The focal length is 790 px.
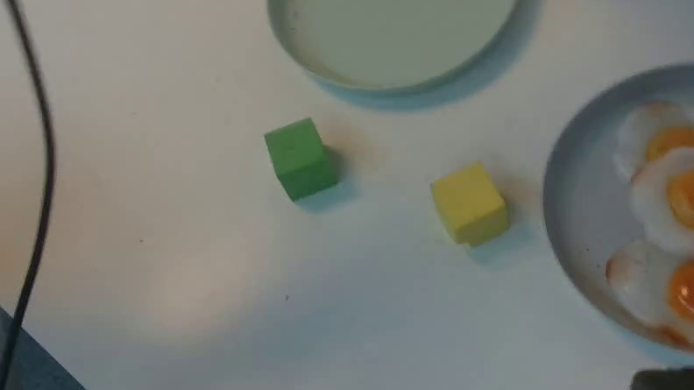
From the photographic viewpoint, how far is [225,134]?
1.893ft

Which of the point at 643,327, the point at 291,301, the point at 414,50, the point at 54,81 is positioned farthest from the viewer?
the point at 54,81

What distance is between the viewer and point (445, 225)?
489 millimetres

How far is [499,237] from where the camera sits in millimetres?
495

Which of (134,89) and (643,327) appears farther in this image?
(134,89)

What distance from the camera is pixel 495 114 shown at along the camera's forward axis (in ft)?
1.76

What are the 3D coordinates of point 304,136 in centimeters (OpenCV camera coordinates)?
(-2.8, -3.8, 51.9)

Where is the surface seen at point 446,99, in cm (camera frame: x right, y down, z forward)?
(6.9, -6.6, 55.0)

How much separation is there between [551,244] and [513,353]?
0.224ft

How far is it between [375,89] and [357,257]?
11.9 cm

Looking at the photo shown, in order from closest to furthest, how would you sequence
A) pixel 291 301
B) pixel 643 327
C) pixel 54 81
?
pixel 643 327 → pixel 291 301 → pixel 54 81

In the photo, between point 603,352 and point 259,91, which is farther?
point 259,91

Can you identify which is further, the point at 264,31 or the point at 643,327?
the point at 264,31

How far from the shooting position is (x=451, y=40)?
566mm

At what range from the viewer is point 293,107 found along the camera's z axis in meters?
0.57

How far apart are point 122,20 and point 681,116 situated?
42.6 centimetres

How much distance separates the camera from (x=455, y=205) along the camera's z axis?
1.552 ft

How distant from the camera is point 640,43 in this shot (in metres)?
0.54

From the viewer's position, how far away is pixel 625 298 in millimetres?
455

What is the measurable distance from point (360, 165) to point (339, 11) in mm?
130

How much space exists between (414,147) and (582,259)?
0.14 meters

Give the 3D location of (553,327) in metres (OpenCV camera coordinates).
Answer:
(0.121, 0.078, 0.462)

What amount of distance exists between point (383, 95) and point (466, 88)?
57 millimetres
